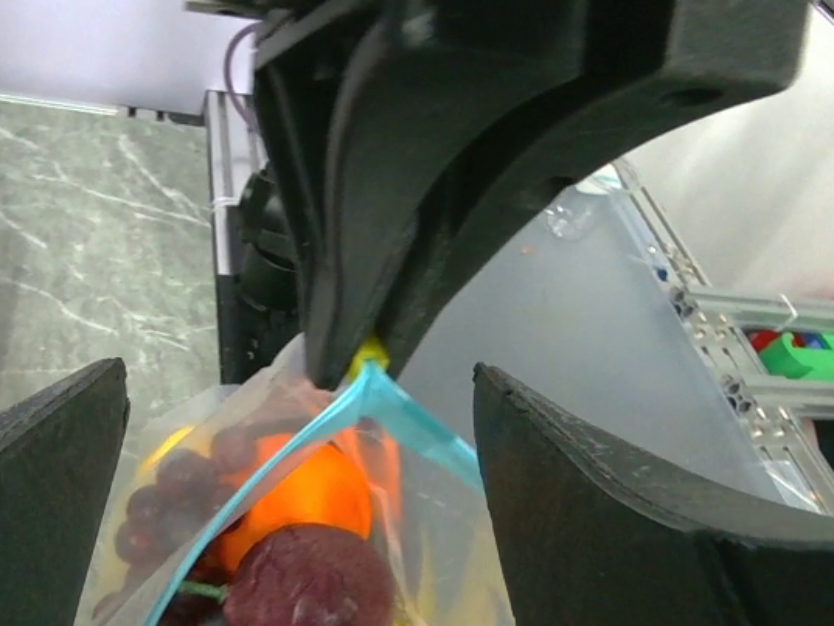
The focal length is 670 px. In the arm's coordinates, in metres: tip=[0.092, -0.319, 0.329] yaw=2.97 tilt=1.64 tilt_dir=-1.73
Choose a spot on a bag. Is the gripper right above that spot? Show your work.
Bag: pixel (392, 448)
Going straight down, the gripper lands at: (297, 376)
Gap right in the image ≈ 0.030 m
Gap up in the image ≈ 0.000 m
Image right, in the arm's axes = (cos(yaw), sin(yaw)) = (cos(2.97), sin(2.97)) = (-0.985, 0.171)
Image up, in the arm's axes = (-sin(yaw), cos(yaw)) = (-0.171, -0.985)
Move = gap right · image right + gap up · image up = 0.030 · (-0.985, 0.171) + 0.000 · (-0.171, -0.985) = (-0.030, 0.005) m
Target = tip + move = (0.092, -0.319) + (-0.030, 0.005) = (0.062, -0.314) m
Length of the move = √((-0.030)² + 0.005²) = 0.030 m
Lined up (within 0.02 m)? 0.030 ≥ 0.02, so no
